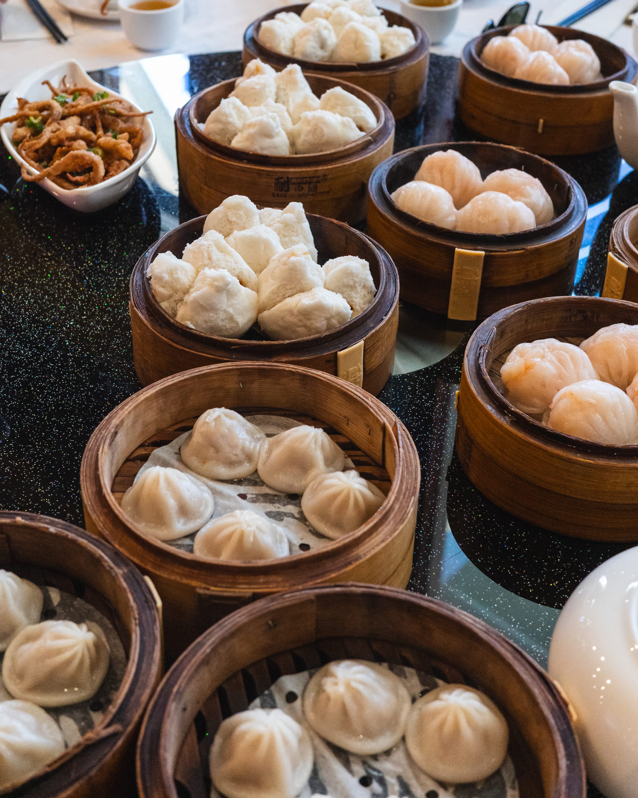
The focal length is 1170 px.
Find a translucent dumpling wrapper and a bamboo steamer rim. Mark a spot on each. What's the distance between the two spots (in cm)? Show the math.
Translucent dumpling wrapper: pixel (357, 705), depth ≈ 56.1 cm
Bamboo steamer rim: pixel (278, 564), depth ≈ 58.6 cm
Gap in the image plane ≈ 7.5 cm
Depth gap = 58.6 - 56.1 = 2.5 cm
Total distance = √(gap in the image plane² + depth gap²) = √(7.5² + 2.5²) = 7.9 cm
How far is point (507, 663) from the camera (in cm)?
54.4
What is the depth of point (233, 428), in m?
0.687
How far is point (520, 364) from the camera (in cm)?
73.0
